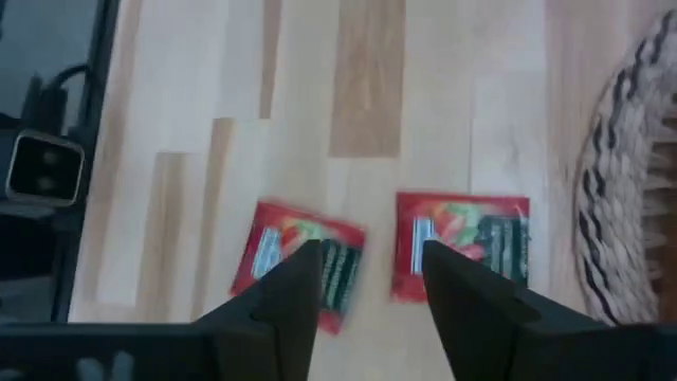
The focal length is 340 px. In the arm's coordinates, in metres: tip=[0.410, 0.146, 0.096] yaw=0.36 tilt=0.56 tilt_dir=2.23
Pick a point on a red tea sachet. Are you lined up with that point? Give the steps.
Red tea sachet: at (478, 223)
Going straight down, the gripper lands at: (388, 252)
Gap right in the picture ≈ 0.053 m
Gap up in the picture ≈ 0.016 m
Picture right, in the arm's axes = (cos(yaw), sin(yaw)) = (cos(0.36), sin(0.36)) = (0.936, 0.352)
Picture up, in the arm's axes = (-sin(yaw), cos(yaw)) = (-0.352, 0.936)
Move = gap right × picture right + gap up × picture up = 0.053 × (0.936, 0.352) + 0.016 × (-0.352, 0.936) = (0.044, 0.034) m
Goal = tip + move = (0.410, 0.146) + (0.044, 0.034) = (0.454, 0.180) m
Length of the move = √(0.044² + 0.034²) = 0.056 m
Lined up (within 0.02 m)? 0.056 ≥ 0.02, so no
